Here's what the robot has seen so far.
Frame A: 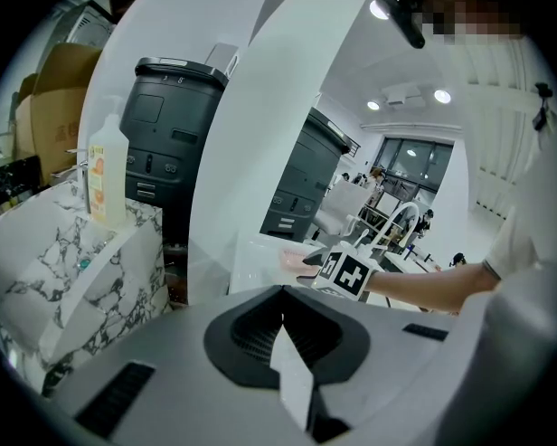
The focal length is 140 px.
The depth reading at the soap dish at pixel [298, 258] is 422 mm.
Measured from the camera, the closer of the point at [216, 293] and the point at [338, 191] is the point at [216, 293].
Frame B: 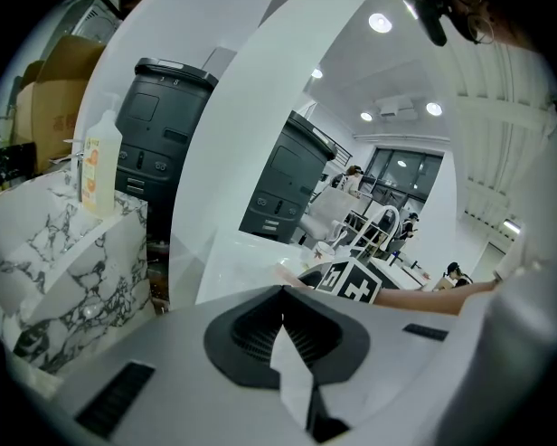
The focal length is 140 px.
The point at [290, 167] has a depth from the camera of 701 mm.
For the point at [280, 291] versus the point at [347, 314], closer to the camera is the point at [347, 314].
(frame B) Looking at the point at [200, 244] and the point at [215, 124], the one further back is the point at [200, 244].
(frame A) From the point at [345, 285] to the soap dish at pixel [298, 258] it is 235 mm.
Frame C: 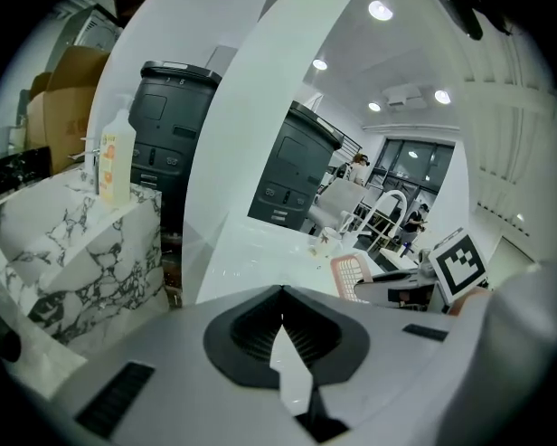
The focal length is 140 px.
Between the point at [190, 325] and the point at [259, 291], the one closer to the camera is the point at [190, 325].
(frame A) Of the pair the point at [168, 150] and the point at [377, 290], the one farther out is the point at [168, 150].
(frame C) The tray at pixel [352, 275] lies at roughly 226 mm from the camera.
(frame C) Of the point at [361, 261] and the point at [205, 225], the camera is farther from the point at [205, 225].
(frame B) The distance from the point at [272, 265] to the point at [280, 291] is 311 mm.
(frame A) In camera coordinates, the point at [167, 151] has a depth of 473 mm.
